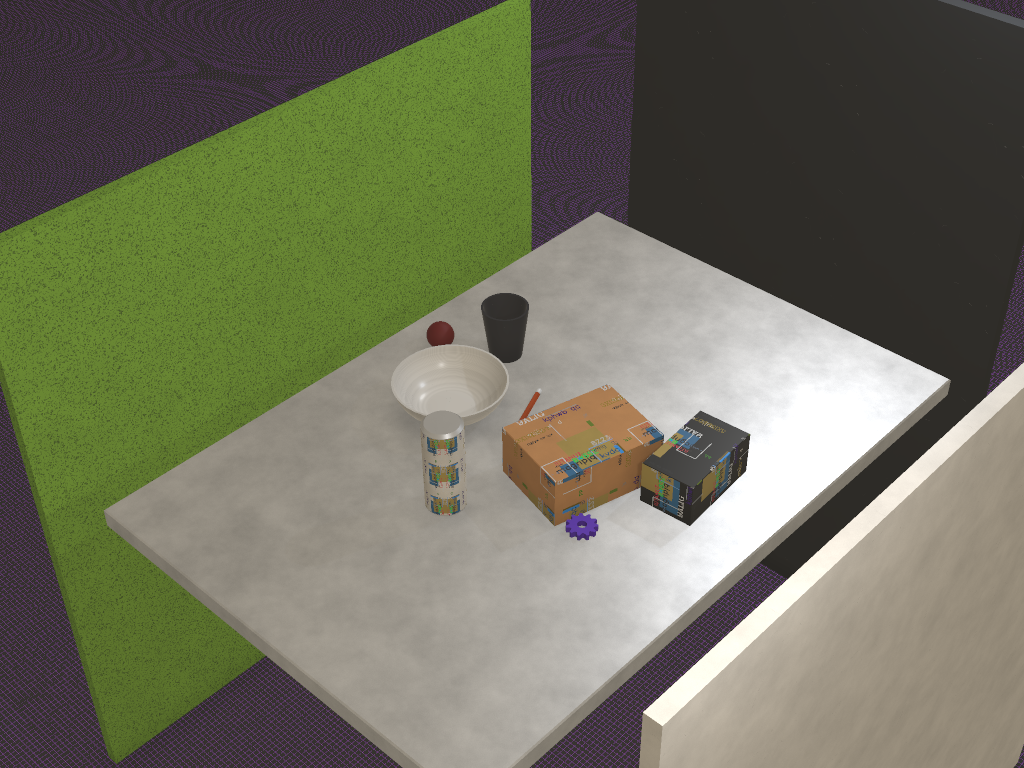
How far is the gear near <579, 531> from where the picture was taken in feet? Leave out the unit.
6
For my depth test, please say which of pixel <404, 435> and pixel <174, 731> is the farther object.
pixel <174, 731>
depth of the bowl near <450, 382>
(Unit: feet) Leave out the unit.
7
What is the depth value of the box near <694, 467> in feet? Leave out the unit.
6
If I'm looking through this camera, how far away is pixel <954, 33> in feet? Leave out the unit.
6
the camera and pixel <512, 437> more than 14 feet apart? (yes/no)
no
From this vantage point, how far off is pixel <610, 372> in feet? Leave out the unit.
7
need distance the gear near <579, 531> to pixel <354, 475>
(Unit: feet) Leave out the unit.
1
